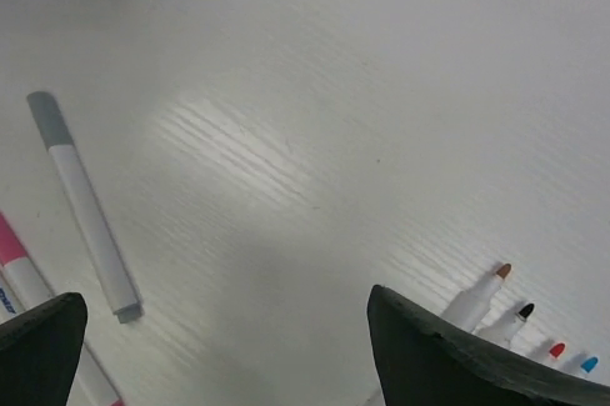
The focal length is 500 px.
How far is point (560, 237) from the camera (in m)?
0.209
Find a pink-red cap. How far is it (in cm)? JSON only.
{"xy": [5, 245], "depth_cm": 24.3}
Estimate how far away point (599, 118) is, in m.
0.208
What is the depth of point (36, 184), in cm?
24.8
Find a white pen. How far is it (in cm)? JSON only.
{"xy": [116, 282], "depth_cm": 23.4}
